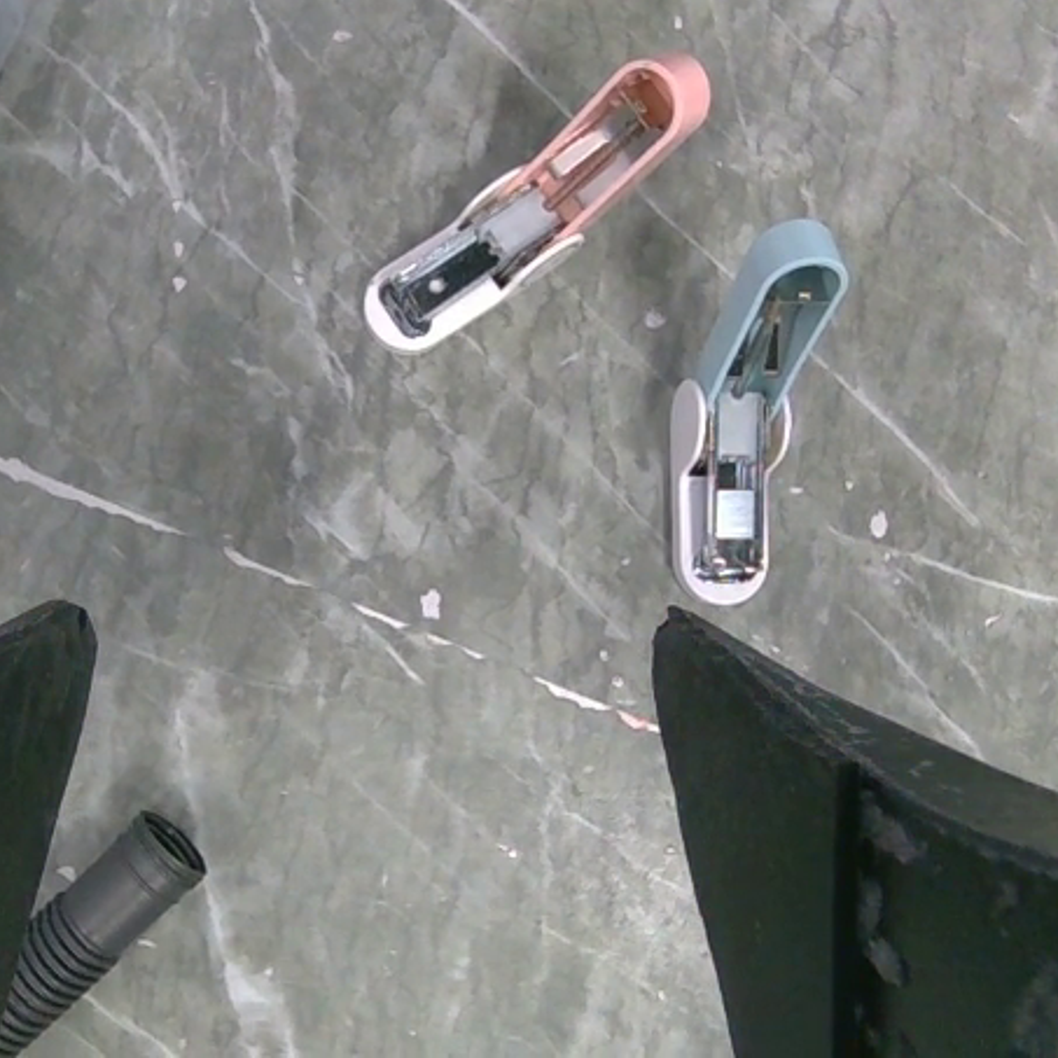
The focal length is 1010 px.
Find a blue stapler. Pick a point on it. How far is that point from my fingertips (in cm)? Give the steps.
Where the fingertips would meet: at (367, 622), depth ≈ 14.9 cm
Blue stapler: at (729, 405), depth ≈ 29.1 cm
Ahead = object depth − fingertip depth = 29.1 − 14.9 = 14.2 cm
Right of the fingertips ≈ 9.9 cm
Down from the fingertips ≈ -4.6 cm
Total distance = √(ahead² + right² + down²) = √(14.2² + 9.9² + (-4.6)²) = 17.9 cm
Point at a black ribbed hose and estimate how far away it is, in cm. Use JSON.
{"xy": [145, 872], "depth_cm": 26.3}
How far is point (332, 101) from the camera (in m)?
0.311
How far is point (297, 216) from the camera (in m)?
0.307
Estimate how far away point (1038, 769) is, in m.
0.311
